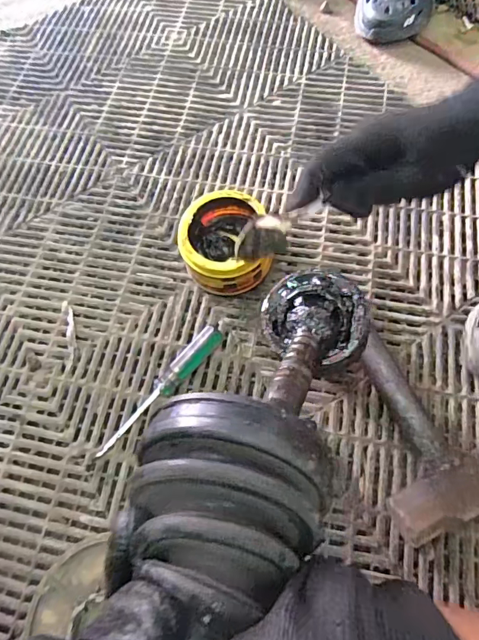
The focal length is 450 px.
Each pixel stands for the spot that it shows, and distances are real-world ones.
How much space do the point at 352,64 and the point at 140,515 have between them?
67.8 cm

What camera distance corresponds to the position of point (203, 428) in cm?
18.2

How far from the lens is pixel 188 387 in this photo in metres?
0.49

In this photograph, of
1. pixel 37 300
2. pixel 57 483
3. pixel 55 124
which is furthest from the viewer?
pixel 55 124

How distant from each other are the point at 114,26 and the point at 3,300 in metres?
0.48

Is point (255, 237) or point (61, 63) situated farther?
point (61, 63)

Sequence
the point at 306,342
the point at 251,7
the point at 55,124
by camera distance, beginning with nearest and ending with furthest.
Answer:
the point at 306,342
the point at 55,124
the point at 251,7

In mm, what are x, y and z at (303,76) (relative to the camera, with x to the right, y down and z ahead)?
(96, -365, 632)

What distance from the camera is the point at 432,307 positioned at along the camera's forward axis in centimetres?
50.3

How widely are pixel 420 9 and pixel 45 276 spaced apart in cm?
66.2

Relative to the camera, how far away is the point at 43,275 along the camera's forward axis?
537mm

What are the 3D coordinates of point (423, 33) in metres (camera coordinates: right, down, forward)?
(0.284, -0.443, 0.644)

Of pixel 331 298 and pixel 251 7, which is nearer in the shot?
pixel 331 298

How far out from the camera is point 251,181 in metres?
0.57

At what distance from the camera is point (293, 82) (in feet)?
2.07

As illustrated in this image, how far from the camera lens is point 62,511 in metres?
0.45

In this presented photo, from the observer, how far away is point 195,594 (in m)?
0.16

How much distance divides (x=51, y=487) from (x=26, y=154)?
1.422 ft

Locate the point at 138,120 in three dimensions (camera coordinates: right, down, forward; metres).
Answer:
(-0.145, -0.289, 0.616)

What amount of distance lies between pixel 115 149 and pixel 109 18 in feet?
0.88

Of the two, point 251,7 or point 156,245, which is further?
point 251,7

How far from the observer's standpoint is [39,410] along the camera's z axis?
1.587ft

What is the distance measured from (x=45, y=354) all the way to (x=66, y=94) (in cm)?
40.2
